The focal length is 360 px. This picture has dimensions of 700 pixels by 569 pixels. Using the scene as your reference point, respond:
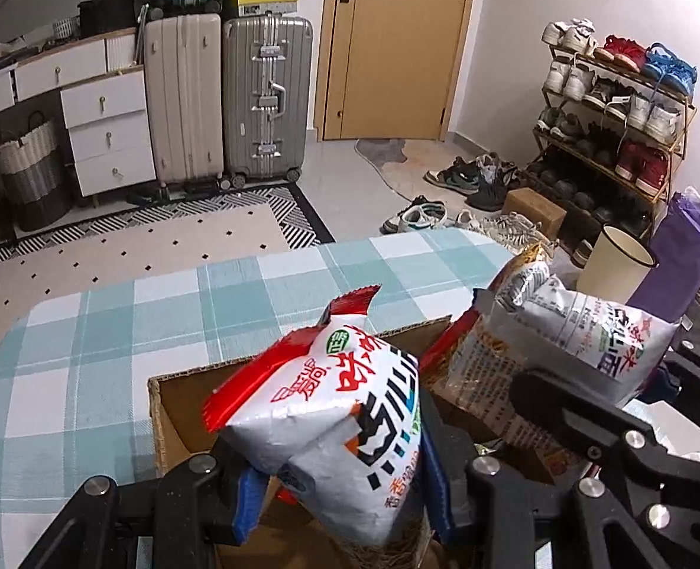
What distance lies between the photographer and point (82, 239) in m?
1.124

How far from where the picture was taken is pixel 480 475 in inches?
2.77

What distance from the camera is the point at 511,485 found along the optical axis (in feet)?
0.217

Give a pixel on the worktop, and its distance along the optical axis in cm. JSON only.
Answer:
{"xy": [118, 320], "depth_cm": 32.8}

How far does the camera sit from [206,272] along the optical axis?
40.2 centimetres

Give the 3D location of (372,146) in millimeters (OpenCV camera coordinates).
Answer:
(136, -820, 2056)

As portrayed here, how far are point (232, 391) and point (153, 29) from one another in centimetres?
143.2

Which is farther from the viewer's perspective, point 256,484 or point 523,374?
point 523,374

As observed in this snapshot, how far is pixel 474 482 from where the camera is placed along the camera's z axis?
0.070 m

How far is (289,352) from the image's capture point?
89 mm

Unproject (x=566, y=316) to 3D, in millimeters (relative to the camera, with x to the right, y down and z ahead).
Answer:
(72, 10, 105)

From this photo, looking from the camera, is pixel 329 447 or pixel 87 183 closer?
pixel 329 447

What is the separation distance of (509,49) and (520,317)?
2.306 metres

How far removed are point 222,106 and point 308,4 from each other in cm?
81.3

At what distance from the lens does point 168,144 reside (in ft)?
4.092

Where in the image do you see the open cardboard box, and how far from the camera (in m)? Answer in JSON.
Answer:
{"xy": [189, 410], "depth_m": 0.199}

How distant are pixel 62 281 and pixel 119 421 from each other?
41.67 inches

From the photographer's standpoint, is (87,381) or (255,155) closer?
(87,381)

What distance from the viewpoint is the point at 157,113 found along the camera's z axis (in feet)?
3.752
